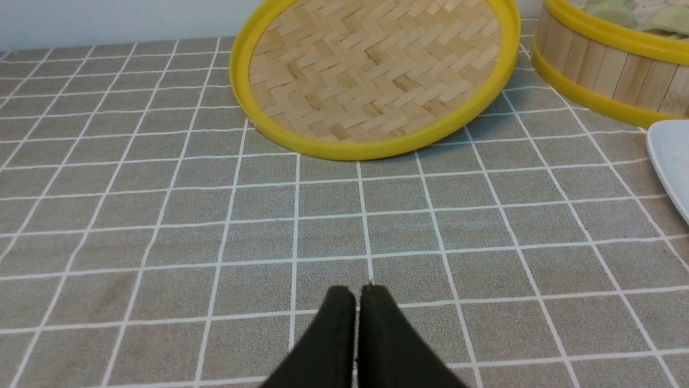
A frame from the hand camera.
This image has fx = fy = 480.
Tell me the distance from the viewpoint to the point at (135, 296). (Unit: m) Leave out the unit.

0.292

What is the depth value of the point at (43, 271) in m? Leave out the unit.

0.308

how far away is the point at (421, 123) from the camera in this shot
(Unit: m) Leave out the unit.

0.391

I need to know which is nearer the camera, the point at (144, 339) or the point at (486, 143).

point at (144, 339)

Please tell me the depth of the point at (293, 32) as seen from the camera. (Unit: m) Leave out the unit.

0.490

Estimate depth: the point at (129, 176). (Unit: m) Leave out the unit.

0.379

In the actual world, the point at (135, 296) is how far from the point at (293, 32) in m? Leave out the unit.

0.309

